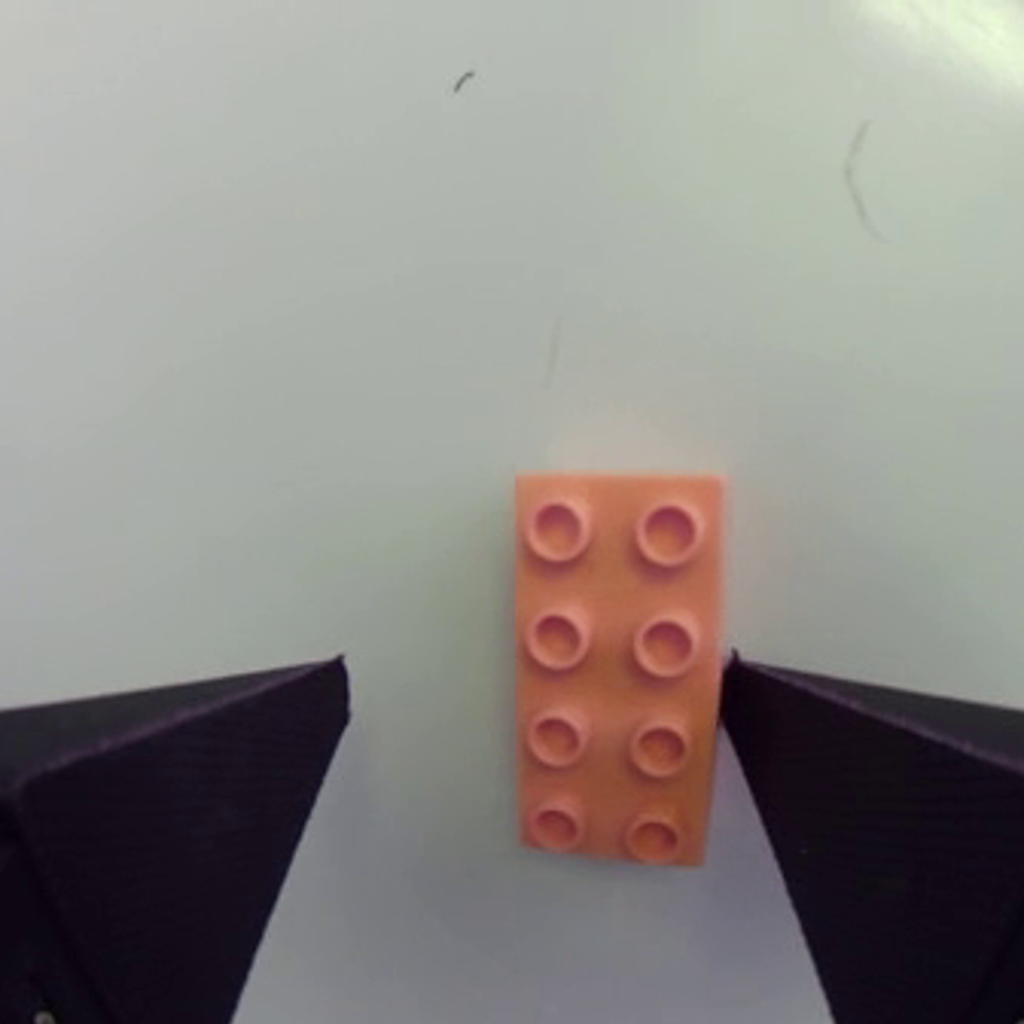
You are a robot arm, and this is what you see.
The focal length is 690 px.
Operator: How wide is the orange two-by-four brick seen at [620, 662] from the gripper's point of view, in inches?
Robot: 1.2
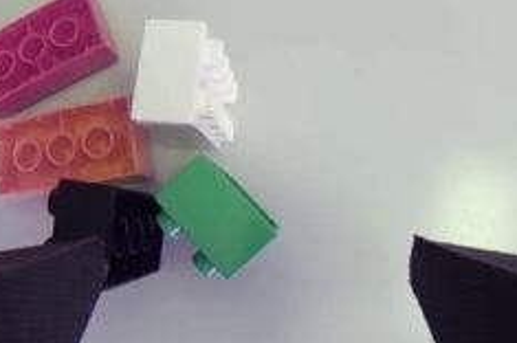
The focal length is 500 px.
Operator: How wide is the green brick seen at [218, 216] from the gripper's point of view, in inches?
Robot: 0.8
